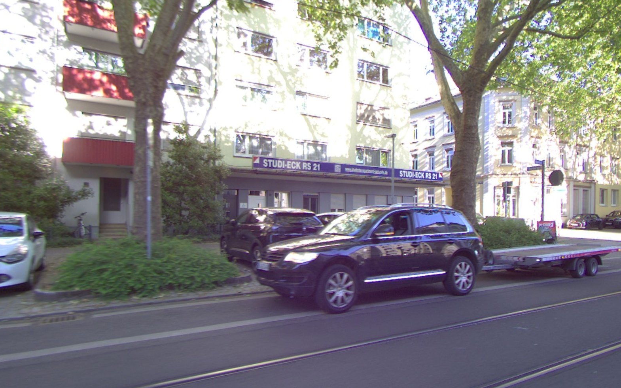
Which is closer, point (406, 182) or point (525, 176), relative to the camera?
point (406, 182)

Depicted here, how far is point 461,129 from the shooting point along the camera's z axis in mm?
14552

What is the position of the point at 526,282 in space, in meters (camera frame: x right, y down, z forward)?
(4.76, 1.89, 8.47)

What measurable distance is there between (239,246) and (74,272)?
4.09 metres

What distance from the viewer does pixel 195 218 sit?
1726cm

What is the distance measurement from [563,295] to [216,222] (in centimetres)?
1667

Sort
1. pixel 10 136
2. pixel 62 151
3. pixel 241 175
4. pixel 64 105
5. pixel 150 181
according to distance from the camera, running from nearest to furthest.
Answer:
pixel 150 181, pixel 10 136, pixel 62 151, pixel 64 105, pixel 241 175

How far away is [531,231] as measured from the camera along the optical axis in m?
13.2

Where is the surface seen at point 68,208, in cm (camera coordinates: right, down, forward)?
(-1075, 62, 1745)

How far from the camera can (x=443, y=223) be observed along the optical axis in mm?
7425

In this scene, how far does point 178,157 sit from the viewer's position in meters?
17.3

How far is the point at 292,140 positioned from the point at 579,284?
56.6 ft

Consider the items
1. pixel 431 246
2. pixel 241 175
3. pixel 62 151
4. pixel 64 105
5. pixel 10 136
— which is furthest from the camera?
pixel 241 175

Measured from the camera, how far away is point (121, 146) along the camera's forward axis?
17459 mm

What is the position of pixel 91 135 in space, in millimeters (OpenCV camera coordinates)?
(-10051, -2561, 18086)

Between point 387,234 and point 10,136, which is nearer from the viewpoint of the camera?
point 387,234

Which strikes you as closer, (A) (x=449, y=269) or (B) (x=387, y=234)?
(B) (x=387, y=234)

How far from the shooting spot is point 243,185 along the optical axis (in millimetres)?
21363

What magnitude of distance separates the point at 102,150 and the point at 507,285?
1636cm

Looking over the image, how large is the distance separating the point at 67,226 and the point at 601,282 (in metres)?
19.4

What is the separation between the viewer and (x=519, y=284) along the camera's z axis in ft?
26.4

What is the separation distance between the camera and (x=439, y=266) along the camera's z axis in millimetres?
7010

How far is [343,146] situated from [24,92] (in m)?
16.5
